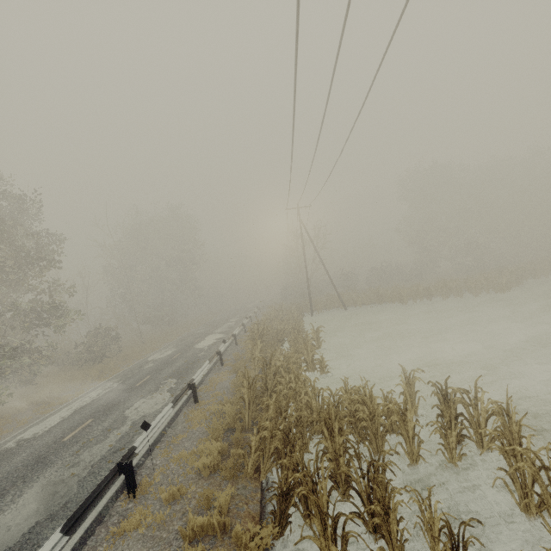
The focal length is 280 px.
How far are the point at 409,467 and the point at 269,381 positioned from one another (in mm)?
5012

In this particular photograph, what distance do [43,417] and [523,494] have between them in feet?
58.3

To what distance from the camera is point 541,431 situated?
23.4ft

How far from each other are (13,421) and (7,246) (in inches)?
358

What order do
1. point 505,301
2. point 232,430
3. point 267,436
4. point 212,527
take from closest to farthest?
point 212,527
point 267,436
point 232,430
point 505,301

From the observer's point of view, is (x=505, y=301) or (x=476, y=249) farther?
(x=476, y=249)

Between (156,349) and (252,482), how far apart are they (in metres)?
22.4

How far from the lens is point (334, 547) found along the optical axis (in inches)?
144

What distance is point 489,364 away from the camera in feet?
37.8

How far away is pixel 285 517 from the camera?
17.2ft

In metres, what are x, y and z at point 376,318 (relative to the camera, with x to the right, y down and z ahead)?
(8.81, 3.79, 23.98)

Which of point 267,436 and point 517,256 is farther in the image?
point 517,256

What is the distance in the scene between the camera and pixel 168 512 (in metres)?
6.08

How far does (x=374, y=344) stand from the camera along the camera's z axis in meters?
17.3

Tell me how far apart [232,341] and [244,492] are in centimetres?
1729

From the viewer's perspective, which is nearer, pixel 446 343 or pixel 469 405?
pixel 469 405

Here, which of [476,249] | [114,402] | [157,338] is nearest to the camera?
[114,402]

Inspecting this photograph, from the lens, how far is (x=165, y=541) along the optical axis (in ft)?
17.6

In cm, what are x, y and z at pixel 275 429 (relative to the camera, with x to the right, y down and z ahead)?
(-1, 384, 688)

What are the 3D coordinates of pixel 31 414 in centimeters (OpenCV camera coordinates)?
(-1286, 733, 1452)
